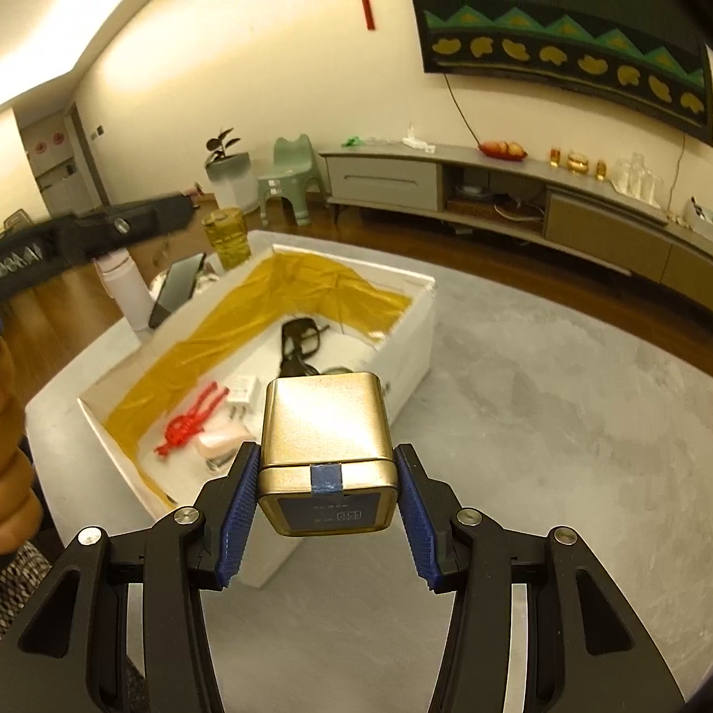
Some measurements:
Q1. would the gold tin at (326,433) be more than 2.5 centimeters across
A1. Yep

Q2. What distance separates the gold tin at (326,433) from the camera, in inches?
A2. 4.4 inches

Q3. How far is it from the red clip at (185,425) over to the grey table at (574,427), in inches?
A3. 17.4 inches

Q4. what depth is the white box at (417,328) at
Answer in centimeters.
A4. 29.8 centimeters

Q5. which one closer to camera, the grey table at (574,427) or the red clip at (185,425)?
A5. The grey table

